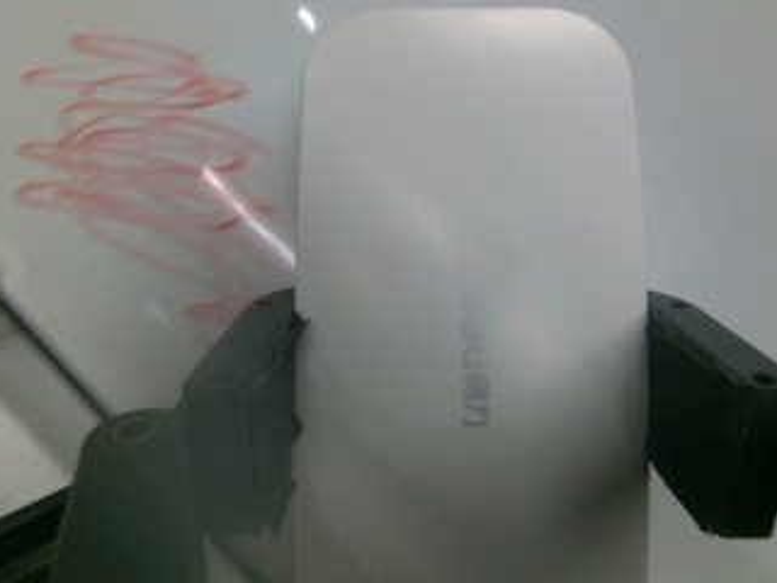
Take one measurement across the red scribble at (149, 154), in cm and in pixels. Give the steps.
Actual size ≈ 7.7 cm
Edge pixels: (29, 71), (284, 248)
Apparent size = sqrt((284 - 29)^2 + (248 - 71)^2) = 310 px
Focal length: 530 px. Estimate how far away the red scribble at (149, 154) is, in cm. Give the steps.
Distance = focal length * actual size / apparent size = 530 * 7.7 / 310 = 13.2 cm
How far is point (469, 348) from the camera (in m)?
0.084
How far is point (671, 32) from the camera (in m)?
0.130
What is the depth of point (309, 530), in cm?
8.5
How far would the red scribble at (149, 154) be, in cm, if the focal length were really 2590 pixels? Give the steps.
Distance = focal length * actual size / apparent size = 2590 * 7.7 / 310 = 64.3 cm
